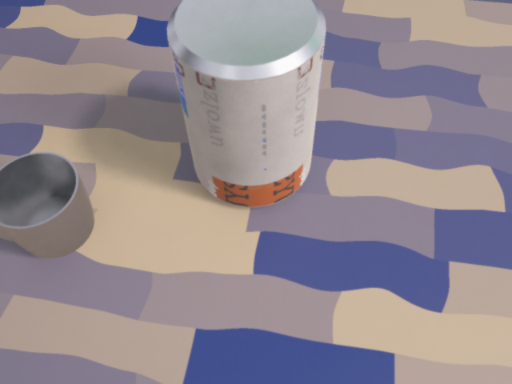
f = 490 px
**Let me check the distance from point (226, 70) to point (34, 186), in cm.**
15

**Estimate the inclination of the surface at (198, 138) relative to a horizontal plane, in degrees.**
90

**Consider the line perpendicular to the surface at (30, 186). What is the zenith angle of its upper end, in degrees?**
85

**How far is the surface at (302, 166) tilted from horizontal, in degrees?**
90

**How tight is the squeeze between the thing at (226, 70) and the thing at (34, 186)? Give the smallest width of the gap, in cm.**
6

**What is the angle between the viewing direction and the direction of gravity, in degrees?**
34

